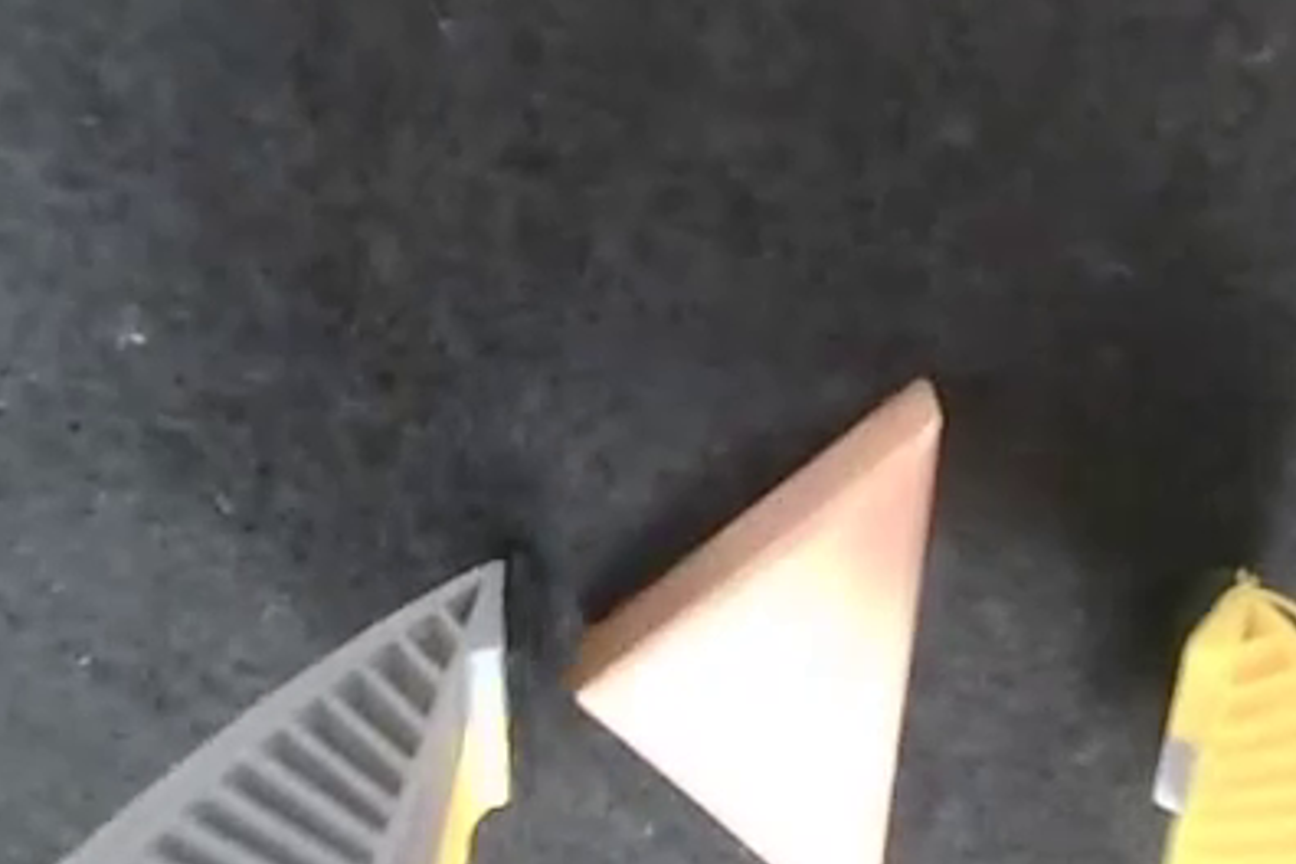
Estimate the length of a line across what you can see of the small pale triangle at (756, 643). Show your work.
True size ≈ 2.5 cm
Endpoints: (603, 623), (911, 665)
Size in pixels = √((911 - 603)² + (665 - 623)²) = 311 px
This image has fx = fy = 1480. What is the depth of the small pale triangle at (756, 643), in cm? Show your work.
Depth = focal length × true size / size in pixels = 1480 × 2.5 / 311 = 11.9 cm
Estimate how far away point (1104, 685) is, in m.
0.122
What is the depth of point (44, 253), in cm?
11.3
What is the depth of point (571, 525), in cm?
11.9
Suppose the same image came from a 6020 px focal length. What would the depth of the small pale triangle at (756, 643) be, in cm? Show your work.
Depth = focal length × true size / size in pixels = 6020 × 2.5 / 311 = 48.4 cm
